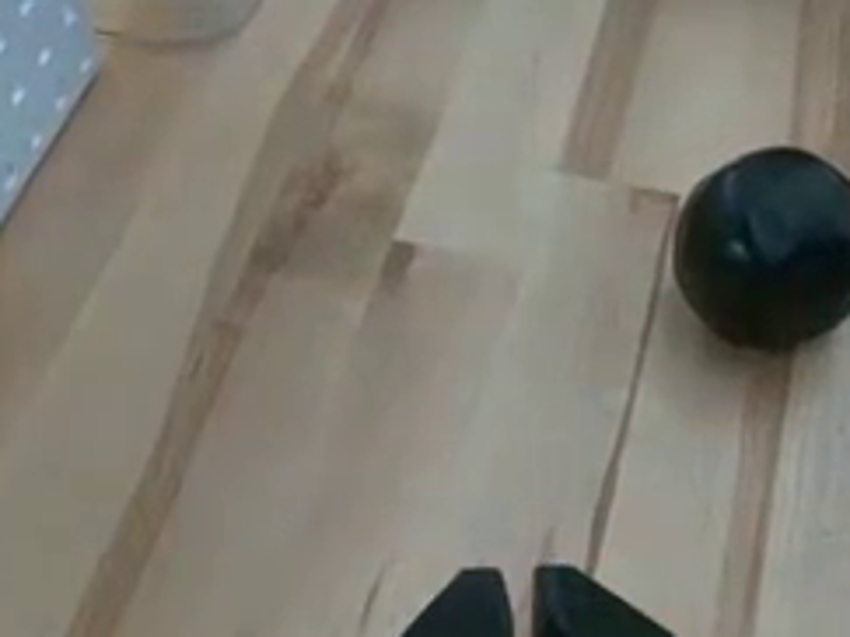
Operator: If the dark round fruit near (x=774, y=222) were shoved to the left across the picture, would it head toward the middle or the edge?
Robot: the middle
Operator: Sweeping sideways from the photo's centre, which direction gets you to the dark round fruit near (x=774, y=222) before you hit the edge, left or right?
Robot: right
